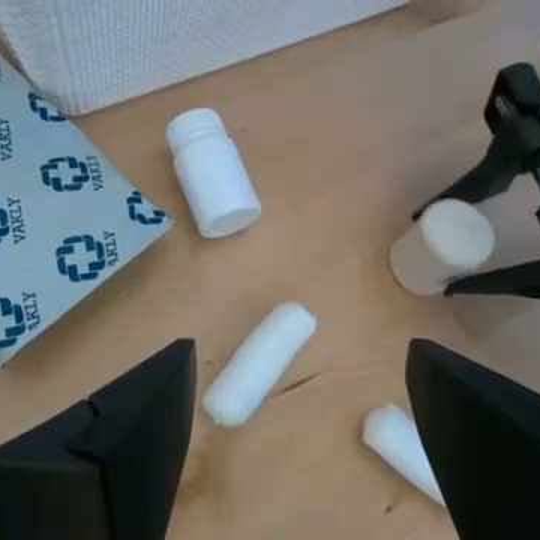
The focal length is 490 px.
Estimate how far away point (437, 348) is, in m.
0.10
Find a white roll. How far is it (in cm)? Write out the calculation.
Pixel: (255, 368)
Endpoints: (215, 421), (301, 306)
Apparent span = √((301 - 215)² + (421 - 306)²) = 144 px
Actual span ≈ 8.1 cm
Distance = focal length · actual span / apparent span = 490 · 8.1 / 144 = 27.6 cm
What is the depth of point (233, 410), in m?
0.26
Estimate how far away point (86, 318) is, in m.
0.27
